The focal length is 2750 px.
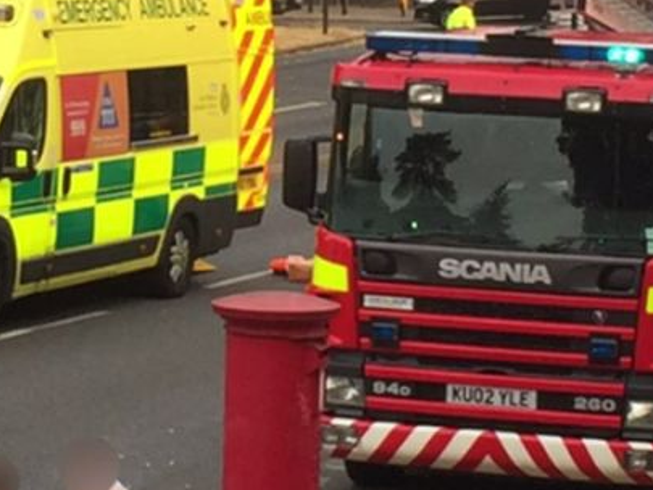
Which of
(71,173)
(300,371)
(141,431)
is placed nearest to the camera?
(300,371)

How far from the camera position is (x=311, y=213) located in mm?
14571

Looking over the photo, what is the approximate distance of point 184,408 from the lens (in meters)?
17.9

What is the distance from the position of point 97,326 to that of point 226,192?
102 inches

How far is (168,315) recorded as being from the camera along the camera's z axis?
2174cm

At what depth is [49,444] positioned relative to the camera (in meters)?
16.5

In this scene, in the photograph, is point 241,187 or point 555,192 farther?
point 241,187

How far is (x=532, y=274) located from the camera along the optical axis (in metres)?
13.8

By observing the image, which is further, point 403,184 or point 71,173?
point 71,173

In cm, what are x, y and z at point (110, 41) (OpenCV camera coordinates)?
(-169, -159, 2143)

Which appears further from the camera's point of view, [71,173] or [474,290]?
[71,173]

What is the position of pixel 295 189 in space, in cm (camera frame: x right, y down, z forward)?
(-16, -29, 1454)

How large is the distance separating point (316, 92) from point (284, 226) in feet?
59.1

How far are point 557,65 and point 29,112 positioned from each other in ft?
22.9

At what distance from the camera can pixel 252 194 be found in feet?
79.6

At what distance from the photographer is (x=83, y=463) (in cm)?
1269

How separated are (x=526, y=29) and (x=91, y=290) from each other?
8595 millimetres

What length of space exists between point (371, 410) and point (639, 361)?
4.70 ft

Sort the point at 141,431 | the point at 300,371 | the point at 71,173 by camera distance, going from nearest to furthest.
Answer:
1. the point at 300,371
2. the point at 141,431
3. the point at 71,173

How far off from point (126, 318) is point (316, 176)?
7.26 meters

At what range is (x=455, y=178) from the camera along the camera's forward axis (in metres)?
14.1

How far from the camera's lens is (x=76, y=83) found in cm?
2087

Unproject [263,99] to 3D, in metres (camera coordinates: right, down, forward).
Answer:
(-0.57, -1.33, 25.08)
